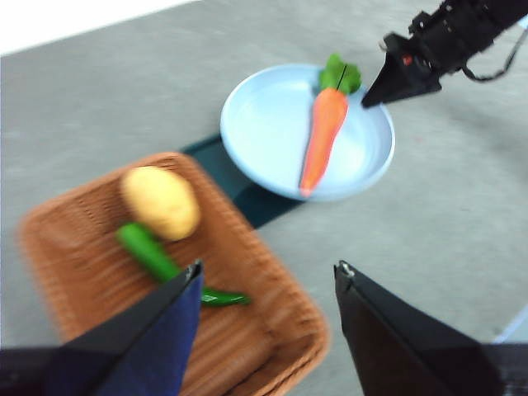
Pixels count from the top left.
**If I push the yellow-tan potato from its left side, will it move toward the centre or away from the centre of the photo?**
toward the centre

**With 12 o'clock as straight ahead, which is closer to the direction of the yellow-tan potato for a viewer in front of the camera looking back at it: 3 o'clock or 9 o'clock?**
3 o'clock

